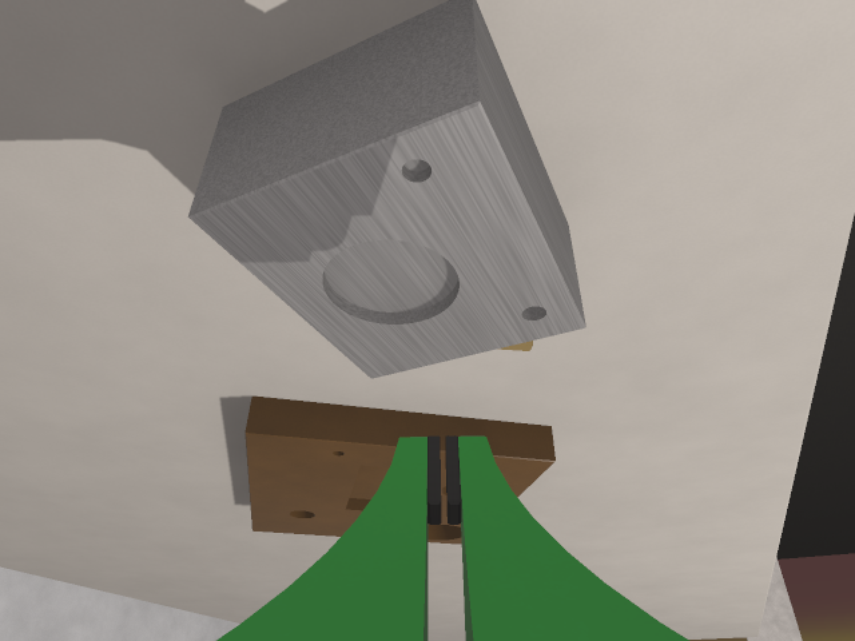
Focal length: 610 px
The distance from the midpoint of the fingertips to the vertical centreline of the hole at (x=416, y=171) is 27 millimeters.
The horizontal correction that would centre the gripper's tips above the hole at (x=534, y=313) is 33 millimeters.
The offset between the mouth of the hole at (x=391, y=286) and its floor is 4 millimeters.
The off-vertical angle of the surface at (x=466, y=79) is 0°.
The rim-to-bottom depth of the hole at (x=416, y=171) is 3 millimeters.
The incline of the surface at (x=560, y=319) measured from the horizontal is 0°.
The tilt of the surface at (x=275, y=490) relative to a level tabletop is 0°.
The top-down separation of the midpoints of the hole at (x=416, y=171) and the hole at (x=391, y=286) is 37 millimeters.
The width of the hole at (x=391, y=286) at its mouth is 34 millimeters.
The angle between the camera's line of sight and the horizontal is 35°.
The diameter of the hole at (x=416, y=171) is 6 millimeters.
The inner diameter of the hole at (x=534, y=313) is 6 millimeters.
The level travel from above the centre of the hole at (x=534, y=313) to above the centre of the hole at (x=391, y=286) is 39 millimeters.
